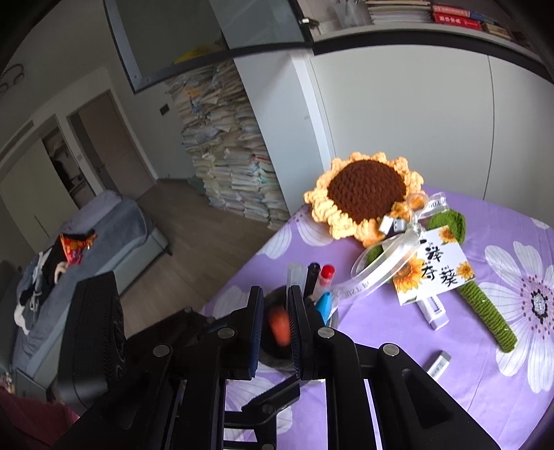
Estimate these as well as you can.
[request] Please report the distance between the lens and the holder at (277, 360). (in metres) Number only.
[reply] 0.132
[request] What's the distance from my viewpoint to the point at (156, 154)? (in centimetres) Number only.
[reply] 270.8
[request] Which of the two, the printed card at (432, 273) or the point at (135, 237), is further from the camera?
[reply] point at (135, 237)
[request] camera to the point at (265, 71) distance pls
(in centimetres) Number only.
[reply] 52.9
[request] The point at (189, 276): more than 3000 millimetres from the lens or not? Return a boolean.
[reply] false
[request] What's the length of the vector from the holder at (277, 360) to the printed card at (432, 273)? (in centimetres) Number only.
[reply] 20.2
